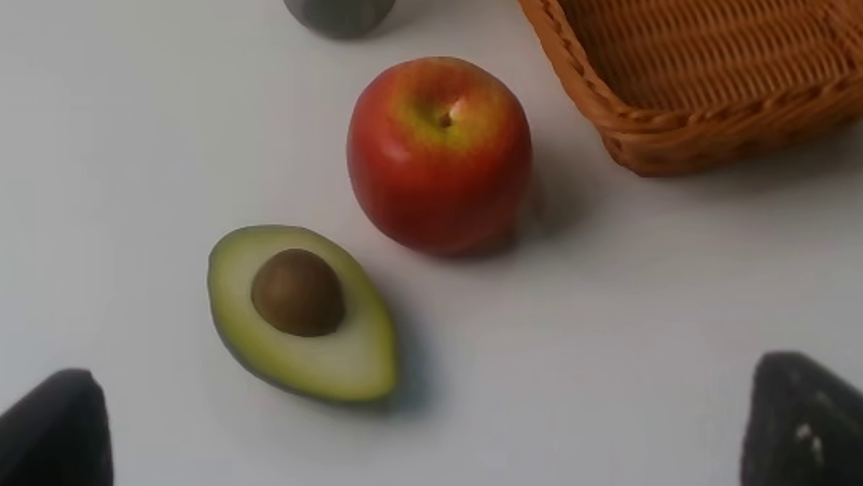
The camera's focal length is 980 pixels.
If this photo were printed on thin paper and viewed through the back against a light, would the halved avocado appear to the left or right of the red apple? right
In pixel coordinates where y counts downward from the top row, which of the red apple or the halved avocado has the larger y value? the halved avocado
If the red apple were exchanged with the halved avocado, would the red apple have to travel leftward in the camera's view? yes
